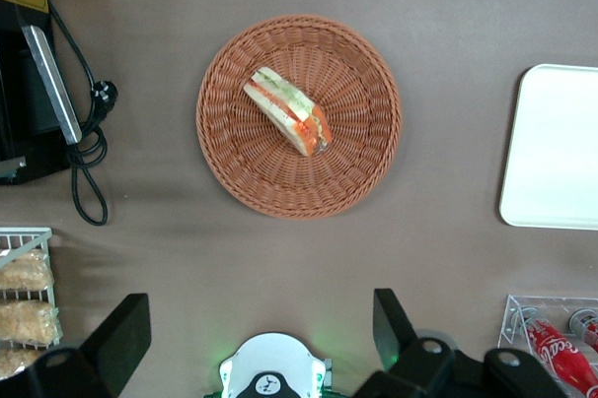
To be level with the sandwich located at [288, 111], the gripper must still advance 13 inches.
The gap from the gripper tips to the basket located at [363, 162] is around 17 inches.
